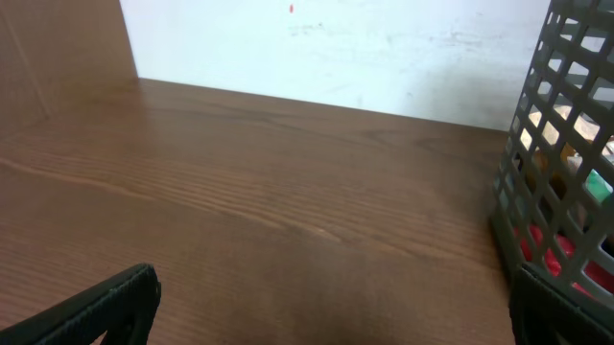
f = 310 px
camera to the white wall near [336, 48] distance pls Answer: 0.571 m.
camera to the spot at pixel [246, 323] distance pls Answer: 0.252 m.
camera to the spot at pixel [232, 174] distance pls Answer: 0.419 m.
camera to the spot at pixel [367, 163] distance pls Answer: 0.461 m.
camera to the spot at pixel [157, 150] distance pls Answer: 0.458 m.
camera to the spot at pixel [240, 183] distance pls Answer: 0.404 m.
